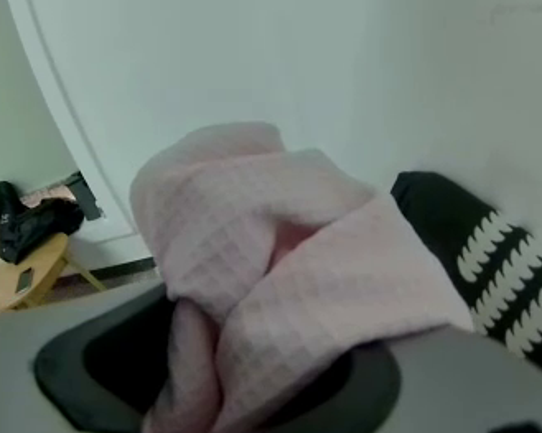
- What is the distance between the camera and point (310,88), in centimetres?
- 80.4 centimetres
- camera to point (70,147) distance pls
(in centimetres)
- 83.5 centimetres
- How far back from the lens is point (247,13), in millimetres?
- 734 millimetres
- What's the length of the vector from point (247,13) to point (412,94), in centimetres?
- 70.3 centimetres
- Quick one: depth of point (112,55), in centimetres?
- 68.7 centimetres
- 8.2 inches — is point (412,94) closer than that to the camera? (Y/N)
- N
